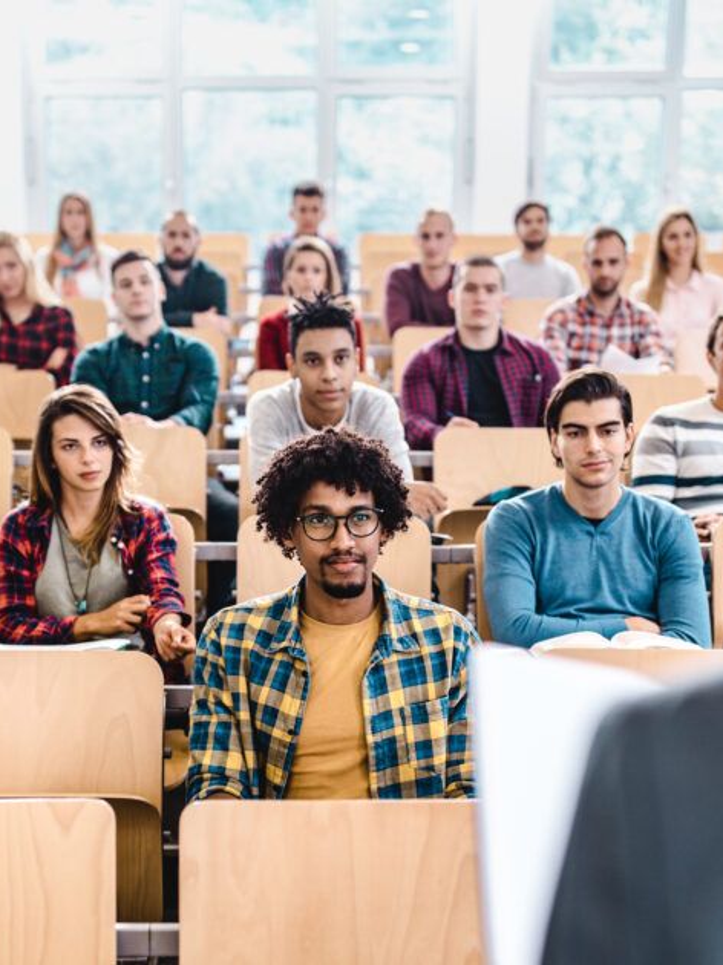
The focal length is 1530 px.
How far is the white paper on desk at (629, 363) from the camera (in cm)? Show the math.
Edge pixels: (600, 356), (664, 371)
Actual size ≈ 25.5 cm
Apparent size = sqrt((664 - 600)^2 + (371 - 356)^2) = 66 px
Distance from the camera = focal length * actual size / apparent size = 1530 * 25.5 / 66 = 591.1 cm
